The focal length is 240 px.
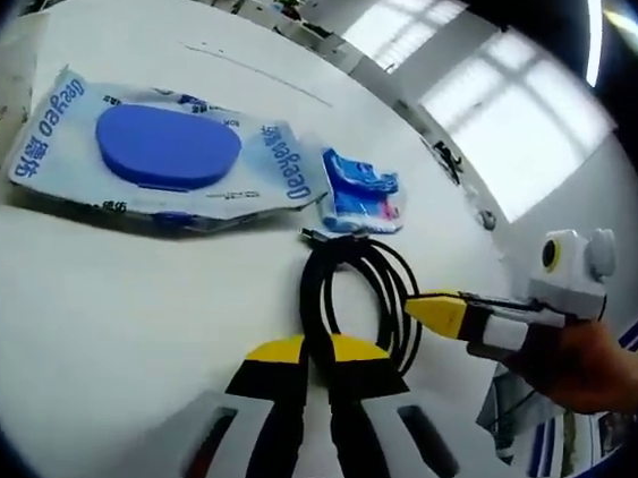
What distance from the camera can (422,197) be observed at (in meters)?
0.46

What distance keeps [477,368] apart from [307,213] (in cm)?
32.7

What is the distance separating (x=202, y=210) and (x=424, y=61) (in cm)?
350.3

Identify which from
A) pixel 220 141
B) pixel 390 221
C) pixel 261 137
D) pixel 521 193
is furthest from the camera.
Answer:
pixel 521 193

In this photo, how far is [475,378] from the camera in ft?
0.78

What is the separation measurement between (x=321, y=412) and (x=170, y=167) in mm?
163

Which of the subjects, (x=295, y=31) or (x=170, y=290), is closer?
(x=170, y=290)

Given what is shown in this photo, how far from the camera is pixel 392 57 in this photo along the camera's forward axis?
2.68 meters

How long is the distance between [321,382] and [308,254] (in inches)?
3.44

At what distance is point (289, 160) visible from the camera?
0.17 metres

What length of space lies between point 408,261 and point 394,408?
227mm

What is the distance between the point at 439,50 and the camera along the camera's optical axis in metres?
2.12

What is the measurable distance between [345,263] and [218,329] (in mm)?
113

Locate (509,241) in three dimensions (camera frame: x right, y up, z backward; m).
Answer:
(1.776, -0.044, -1.724)

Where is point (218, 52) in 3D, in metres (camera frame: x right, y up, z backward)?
(-0.155, 0.285, -0.261)

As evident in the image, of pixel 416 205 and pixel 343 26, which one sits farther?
pixel 343 26

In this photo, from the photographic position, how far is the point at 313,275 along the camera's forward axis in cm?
14.7

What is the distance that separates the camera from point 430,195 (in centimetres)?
52.9

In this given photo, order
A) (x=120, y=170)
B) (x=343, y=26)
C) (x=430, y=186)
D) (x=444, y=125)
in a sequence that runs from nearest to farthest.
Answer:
(x=120, y=170) → (x=430, y=186) → (x=444, y=125) → (x=343, y=26)

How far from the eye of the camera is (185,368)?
0.08 metres

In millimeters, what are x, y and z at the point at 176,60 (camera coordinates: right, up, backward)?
(-171, 211, -188)

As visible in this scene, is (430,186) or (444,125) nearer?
(430,186)

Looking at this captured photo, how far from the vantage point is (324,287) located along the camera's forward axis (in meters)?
0.15
